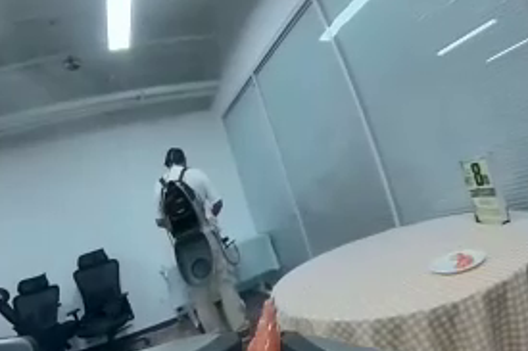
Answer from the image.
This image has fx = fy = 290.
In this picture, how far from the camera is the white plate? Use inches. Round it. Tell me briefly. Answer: About 27 inches from the camera.
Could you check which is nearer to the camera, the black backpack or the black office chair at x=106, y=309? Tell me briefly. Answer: The black backpack is closer.
